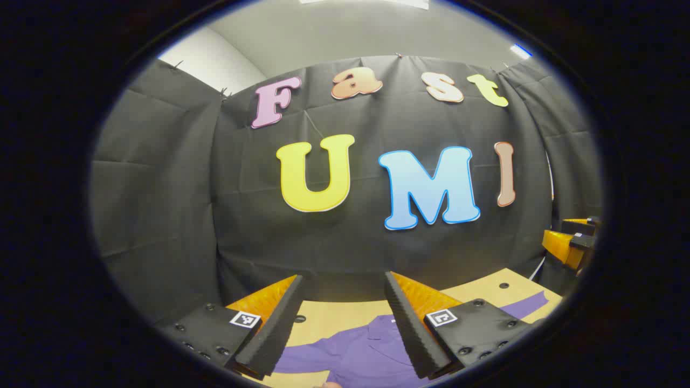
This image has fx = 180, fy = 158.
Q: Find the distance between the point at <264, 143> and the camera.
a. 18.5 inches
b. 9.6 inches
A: a
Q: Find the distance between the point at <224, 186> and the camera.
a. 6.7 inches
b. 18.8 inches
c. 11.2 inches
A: b
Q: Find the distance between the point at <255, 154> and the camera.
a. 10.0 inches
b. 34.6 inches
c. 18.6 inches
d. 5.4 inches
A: c
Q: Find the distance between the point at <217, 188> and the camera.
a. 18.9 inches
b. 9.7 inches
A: a
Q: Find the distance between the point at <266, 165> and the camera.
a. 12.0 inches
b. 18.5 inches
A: b
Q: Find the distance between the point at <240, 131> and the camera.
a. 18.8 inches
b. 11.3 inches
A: a
